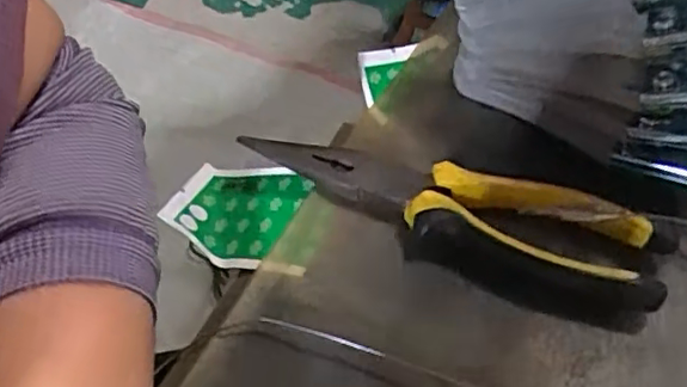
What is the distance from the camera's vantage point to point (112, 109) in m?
0.30

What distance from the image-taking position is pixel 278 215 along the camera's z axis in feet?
1.08

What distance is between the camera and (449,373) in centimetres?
27.9

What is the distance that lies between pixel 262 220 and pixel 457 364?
0.11 meters

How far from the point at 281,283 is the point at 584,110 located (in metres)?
0.15

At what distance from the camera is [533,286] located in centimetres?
29.1

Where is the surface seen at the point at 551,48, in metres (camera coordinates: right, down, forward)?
(0.089, -0.062, 0.306)

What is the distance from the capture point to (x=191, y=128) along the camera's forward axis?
1296mm

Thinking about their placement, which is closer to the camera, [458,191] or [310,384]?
[310,384]

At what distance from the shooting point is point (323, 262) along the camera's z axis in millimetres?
309

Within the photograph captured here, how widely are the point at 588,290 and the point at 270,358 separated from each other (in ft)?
0.43

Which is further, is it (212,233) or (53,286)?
(212,233)

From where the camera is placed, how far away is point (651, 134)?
0.30m

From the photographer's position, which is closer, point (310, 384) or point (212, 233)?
point (310, 384)

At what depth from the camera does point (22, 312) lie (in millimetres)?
236

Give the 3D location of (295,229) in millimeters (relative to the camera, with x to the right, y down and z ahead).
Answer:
(-22, 17, 321)

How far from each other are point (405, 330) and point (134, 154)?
135 millimetres

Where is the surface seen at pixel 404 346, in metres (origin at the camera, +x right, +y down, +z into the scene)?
(0.025, 0.062, 0.286)

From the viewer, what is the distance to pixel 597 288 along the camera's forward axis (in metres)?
0.29

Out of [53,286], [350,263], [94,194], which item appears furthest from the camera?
[350,263]

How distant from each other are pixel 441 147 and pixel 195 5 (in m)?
1.21

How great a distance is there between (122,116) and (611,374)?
22.7cm

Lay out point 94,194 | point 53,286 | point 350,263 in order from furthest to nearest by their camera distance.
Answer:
point 350,263 → point 94,194 → point 53,286
